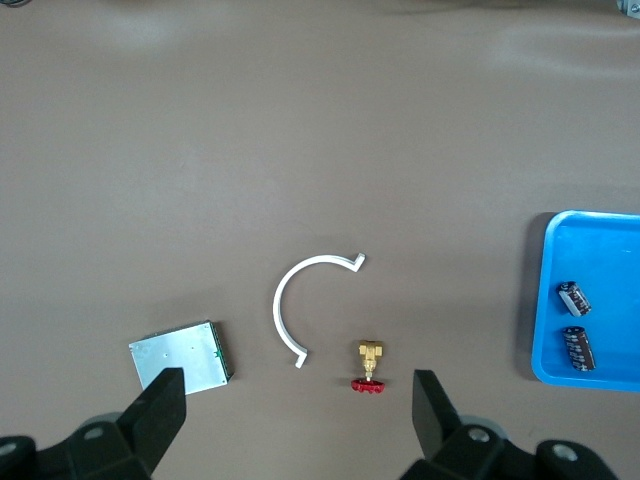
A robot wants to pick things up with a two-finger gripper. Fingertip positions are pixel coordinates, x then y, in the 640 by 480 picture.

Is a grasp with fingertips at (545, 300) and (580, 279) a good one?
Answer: Yes

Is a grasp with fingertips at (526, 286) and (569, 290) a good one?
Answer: No

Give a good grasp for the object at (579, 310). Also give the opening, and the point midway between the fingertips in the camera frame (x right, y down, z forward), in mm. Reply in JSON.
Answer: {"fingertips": [[559, 276], [574, 318]], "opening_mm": 70, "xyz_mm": [375, 82, 592]}

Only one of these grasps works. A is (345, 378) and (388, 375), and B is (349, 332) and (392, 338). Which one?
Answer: A

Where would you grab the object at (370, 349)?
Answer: [[355, 362], [380, 365]]

